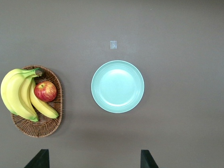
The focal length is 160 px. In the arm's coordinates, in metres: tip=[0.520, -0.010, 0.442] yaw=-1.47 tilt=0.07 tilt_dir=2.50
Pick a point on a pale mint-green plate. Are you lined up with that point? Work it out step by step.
Pale mint-green plate: at (118, 87)
Spot straight below the gripper: (107, 94)
Offset right in the picture ≈ 0.040 m
Offset up in the picture ≈ 0.030 m
Picture right, in the arm's axes = (cos(yaw), sin(yaw)) = (cos(-1.47), sin(-1.47)) = (0.101, -0.995)
Picture up, in the arm's axes = (-sin(yaw), cos(yaw)) = (0.995, 0.101)
Move = offset right × picture right + offset up × picture up = 0.040 × (0.101, -0.995) + 0.030 × (0.995, 0.101) = (0.034, -0.037) m
Goal = tip + move = (0.520, -0.010) + (0.034, -0.037) = (0.554, -0.047) m
Length of the move = √(0.034² + (-0.037)²) = 0.050 m
Lined up (within 0.02 m)? 0.050 ≥ 0.02, so no
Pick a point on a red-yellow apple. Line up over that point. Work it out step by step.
Red-yellow apple: at (44, 91)
Spot straight below the gripper: (107, 94)
Offset right in the picture ≈ -0.222 m
Offset up in the picture ≈ 0.023 m
Picture right, in the arm's axes = (cos(yaw), sin(yaw)) = (cos(-1.47), sin(-1.47)) = (0.101, -0.995)
Picture up, in the arm's axes = (-sin(yaw), cos(yaw)) = (0.995, 0.101)
Move = offset right × picture right + offset up × picture up = -0.222 × (0.101, -0.995) + 0.023 × (0.995, 0.101) = (0.000, 0.223) m
Goal = tip + move = (0.520, -0.010) + (0.000, 0.223) = (0.520, 0.213) m
Length of the move = √(0.000² + 0.223²) = 0.223 m
Lined up before the move (within 0.02 m)? 0.223 ≥ 0.02, so no
